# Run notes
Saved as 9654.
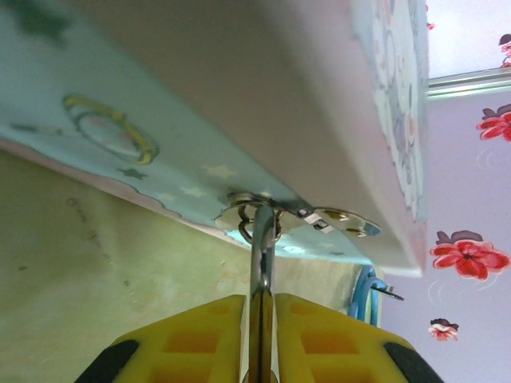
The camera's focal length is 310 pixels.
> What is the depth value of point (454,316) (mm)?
544
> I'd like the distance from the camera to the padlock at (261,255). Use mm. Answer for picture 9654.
82
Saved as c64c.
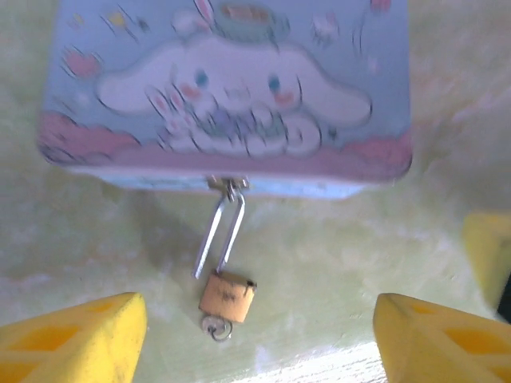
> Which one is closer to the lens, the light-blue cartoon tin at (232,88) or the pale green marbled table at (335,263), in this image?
light-blue cartoon tin
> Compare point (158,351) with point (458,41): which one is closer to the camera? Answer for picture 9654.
point (158,351)
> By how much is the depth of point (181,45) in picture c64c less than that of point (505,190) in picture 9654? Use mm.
424
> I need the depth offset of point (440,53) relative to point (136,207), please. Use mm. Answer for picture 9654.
514
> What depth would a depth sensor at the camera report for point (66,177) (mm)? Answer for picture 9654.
82
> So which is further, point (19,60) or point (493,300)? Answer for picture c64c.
point (19,60)
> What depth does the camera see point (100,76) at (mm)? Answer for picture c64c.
147
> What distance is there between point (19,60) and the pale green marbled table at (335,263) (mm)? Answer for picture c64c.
267
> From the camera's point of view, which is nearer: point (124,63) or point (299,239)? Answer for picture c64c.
point (124,63)
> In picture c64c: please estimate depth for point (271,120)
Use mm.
148
